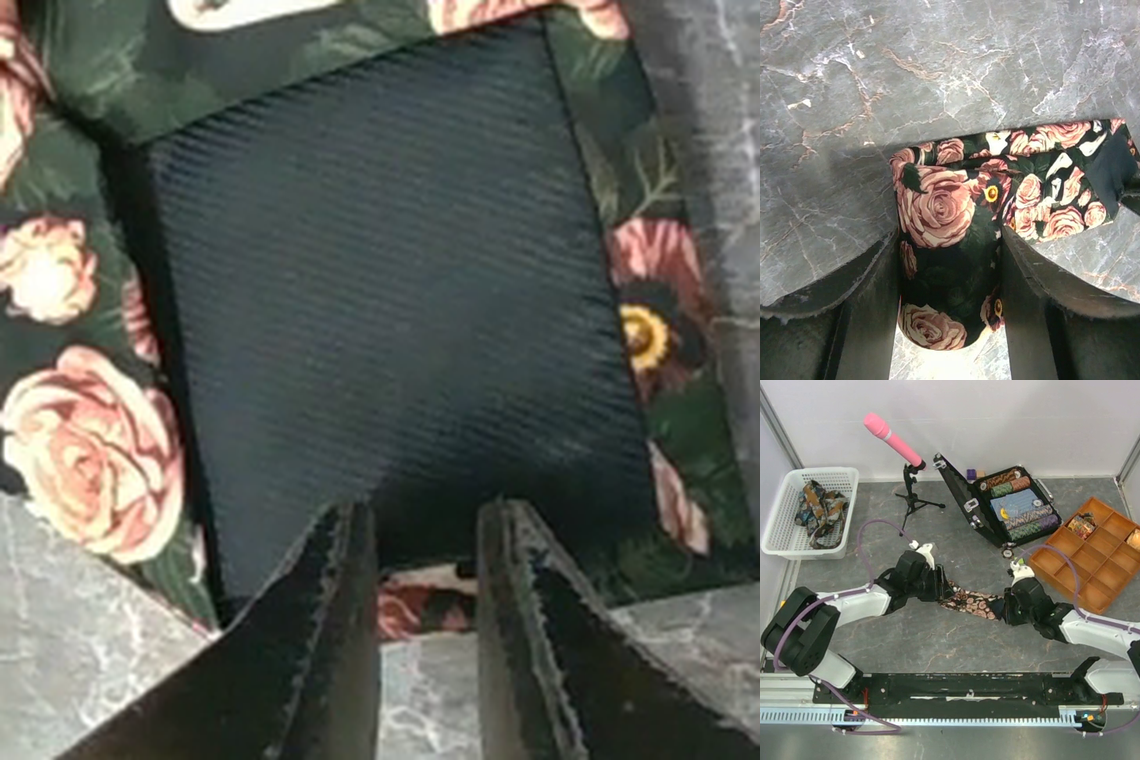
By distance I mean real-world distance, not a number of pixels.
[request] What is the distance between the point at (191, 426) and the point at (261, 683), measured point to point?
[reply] ~0.062m.
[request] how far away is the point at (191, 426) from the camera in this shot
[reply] ~0.156m.
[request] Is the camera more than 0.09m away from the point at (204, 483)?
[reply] Yes.
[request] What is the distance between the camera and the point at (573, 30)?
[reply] ~0.138m.
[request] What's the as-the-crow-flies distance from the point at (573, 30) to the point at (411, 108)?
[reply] ~0.016m.
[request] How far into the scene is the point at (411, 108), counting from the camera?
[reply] ~0.143m.
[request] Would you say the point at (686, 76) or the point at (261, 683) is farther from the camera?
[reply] The point at (686, 76).
